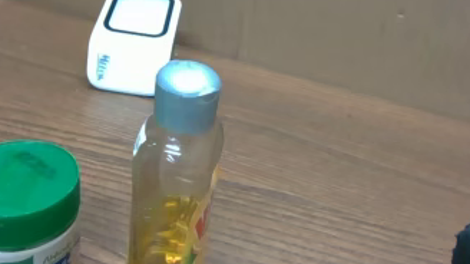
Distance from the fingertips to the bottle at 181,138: 12.4cm.
